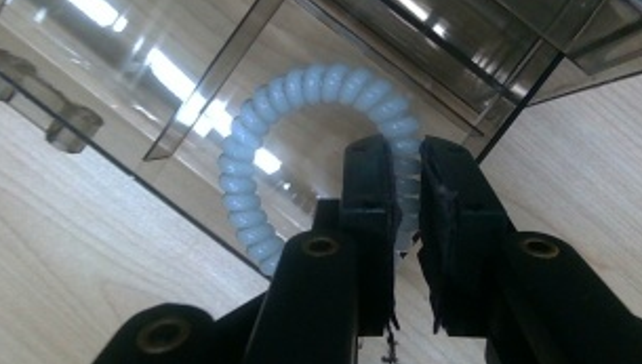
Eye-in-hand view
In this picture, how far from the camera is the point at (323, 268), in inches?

The camera is 2.7 in from the point at (323, 268).

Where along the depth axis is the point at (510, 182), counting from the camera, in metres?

I'd say 0.175 m.

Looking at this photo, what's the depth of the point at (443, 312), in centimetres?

8.1 cm or so.

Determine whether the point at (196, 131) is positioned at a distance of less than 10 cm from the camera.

no

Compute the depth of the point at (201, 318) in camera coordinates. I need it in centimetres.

About 6.3 cm.

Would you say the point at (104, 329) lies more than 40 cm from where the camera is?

no

